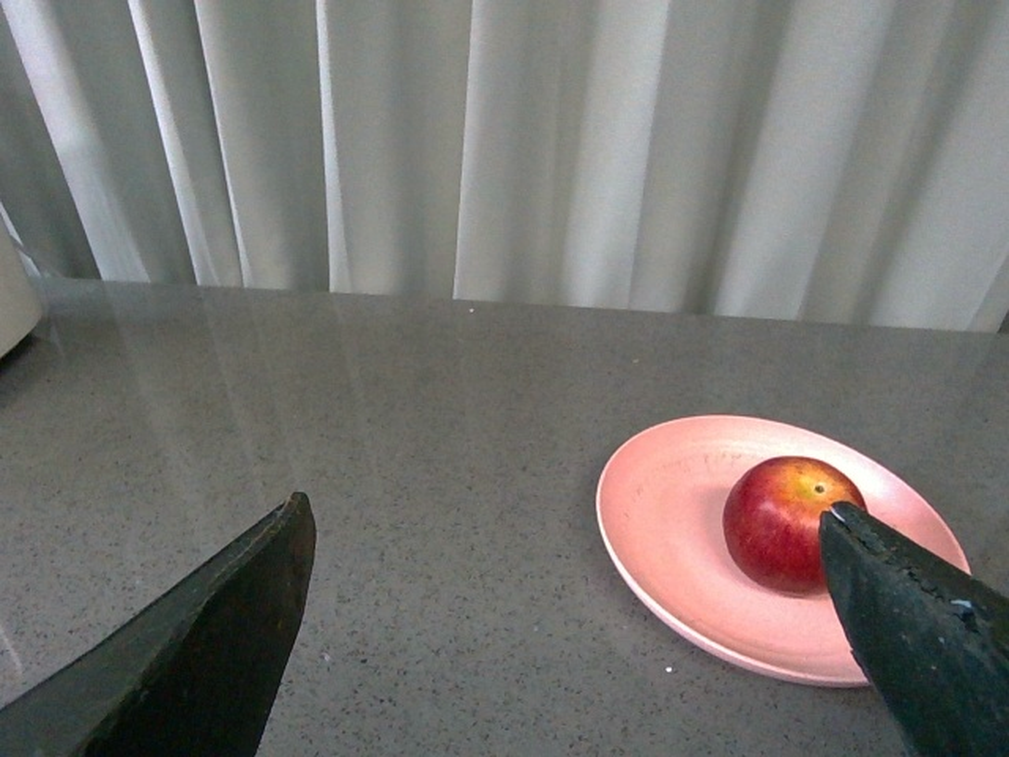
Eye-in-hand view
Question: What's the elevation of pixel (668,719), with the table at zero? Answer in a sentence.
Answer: Relative to the table, the height of pixel (668,719) is 0.000 m.

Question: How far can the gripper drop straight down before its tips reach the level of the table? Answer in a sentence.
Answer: The tool tip's height over the table is 0.239 m.

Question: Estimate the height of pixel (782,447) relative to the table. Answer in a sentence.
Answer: Pixel (782,447) is 0.019 m above the table.

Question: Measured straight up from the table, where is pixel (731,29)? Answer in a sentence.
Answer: Pixel (731,29) is 0.290 m above the table.

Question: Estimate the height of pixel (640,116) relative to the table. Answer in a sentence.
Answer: Relative to the table, the height of pixel (640,116) is 0.215 m.

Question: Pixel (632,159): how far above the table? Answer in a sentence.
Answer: Measured up from the table, pixel (632,159) is at 0.174 m.

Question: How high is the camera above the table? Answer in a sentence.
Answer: The lens's height over the table is 0.311 m.

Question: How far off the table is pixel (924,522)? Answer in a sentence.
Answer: Pixel (924,522) is 0.022 m above the table.

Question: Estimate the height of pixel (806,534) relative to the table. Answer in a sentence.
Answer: Pixel (806,534) is 0.060 m above the table.

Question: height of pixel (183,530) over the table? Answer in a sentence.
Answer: Relative to the table, the height of pixel (183,530) is 0.000 m.

